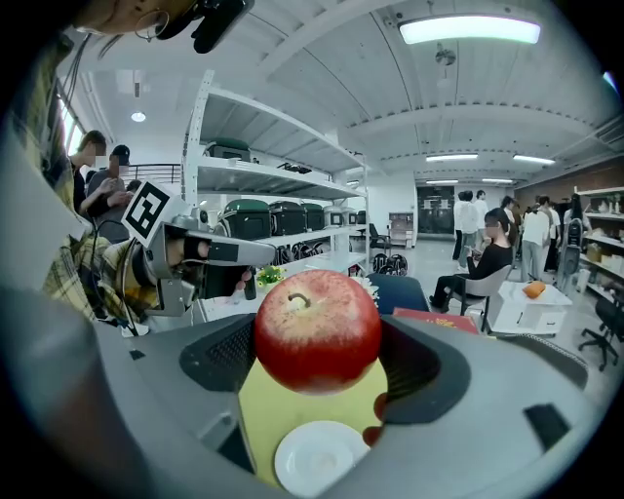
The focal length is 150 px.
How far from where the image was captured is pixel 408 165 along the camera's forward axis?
391.8 cm

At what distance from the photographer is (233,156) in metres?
0.751

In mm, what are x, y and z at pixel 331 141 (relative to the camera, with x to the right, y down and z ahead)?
(154, -985, 1224)

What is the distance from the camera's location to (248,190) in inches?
48.71

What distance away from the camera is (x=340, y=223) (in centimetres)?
166.7

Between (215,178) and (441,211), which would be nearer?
(215,178)

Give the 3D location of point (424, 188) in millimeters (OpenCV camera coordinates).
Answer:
(4367, -2282, 4899)

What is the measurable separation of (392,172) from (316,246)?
14.370 ft

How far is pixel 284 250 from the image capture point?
8.725 ft

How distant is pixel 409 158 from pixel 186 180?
16.023 feet

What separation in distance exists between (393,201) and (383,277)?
16.527ft

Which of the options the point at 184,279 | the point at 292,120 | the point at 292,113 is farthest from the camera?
the point at 292,113

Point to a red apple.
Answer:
(317, 331)

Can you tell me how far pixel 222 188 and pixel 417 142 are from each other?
12.969ft

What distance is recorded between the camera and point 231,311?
2.344 ft

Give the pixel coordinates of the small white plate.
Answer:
[317,458]

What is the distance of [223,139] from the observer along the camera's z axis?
0.689m

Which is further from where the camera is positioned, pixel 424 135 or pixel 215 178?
pixel 424 135

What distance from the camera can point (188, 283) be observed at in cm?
14.1
